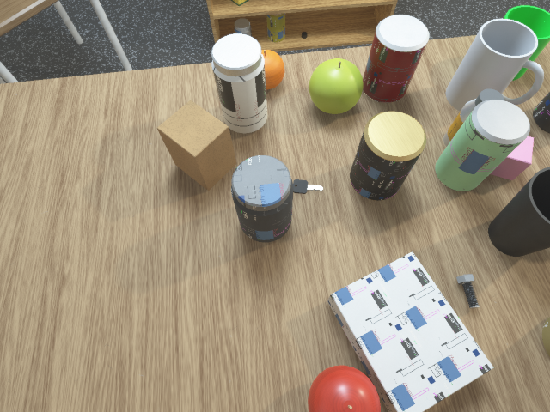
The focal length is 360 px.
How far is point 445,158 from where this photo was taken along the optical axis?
0.492 meters

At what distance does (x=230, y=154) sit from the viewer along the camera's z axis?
1.670 ft

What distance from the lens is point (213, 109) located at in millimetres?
589

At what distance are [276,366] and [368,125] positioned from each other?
1.008 ft

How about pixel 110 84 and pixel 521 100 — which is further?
pixel 110 84

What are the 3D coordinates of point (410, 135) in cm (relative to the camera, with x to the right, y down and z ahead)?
(16.1, -8.4, 42.5)

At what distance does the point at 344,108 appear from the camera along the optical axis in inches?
21.32

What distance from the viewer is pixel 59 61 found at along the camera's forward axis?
1615mm

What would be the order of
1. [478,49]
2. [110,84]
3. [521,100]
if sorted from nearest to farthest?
[478,49]
[521,100]
[110,84]

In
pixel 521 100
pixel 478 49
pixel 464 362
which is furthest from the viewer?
pixel 521 100

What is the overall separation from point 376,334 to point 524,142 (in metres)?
0.340

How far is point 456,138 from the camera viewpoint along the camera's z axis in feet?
1.512

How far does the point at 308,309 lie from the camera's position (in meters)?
0.448

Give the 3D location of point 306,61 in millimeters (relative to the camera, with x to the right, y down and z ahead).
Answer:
(55, -255, 632)

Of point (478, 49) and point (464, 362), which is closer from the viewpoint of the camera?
point (464, 362)

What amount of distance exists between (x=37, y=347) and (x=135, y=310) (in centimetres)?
12.0

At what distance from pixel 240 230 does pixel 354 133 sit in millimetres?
237

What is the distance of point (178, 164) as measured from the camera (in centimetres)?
52.9

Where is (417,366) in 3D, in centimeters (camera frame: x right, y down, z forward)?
(15.1, 17.1, 38.0)

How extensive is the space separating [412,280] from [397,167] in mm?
134

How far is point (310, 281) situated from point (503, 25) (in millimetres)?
454

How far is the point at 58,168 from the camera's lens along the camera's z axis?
54.5 cm

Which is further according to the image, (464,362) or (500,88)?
(500,88)
